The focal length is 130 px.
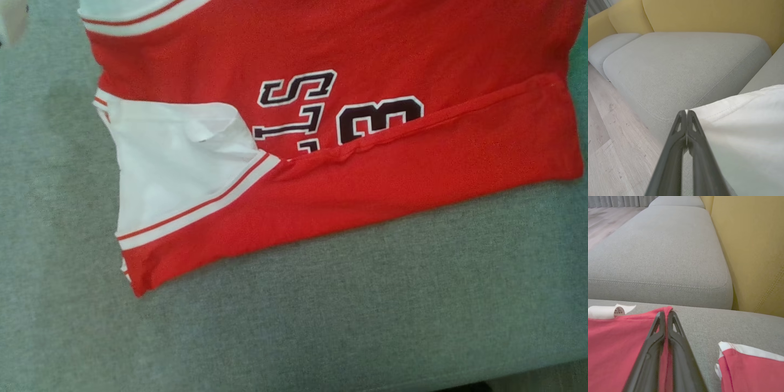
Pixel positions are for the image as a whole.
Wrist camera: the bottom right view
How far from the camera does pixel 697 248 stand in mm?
519

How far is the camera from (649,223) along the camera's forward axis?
692 millimetres

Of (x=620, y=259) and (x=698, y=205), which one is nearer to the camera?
(x=620, y=259)

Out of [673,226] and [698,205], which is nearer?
[673,226]

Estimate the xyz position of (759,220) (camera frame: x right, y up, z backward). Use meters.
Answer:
(0.198, 0.197, -0.405)

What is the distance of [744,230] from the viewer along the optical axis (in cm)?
48.7

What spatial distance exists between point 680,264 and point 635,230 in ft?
1.13

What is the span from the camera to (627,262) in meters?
0.41

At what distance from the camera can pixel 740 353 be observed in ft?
0.52

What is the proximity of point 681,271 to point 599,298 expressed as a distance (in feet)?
0.88

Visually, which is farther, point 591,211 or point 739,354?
point 591,211

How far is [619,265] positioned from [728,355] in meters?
0.39

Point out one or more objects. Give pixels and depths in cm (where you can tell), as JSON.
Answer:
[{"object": "yellow backrest", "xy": [776, 250], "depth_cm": 33.7}, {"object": "small white rolled tag", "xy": [604, 311]}]

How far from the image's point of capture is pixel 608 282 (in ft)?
1.23

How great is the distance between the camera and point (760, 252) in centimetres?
38.8

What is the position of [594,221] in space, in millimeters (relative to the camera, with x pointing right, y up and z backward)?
(-1454, 1179, -2009)

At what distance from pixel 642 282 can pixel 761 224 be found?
35.6 cm

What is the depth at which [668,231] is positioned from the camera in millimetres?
610
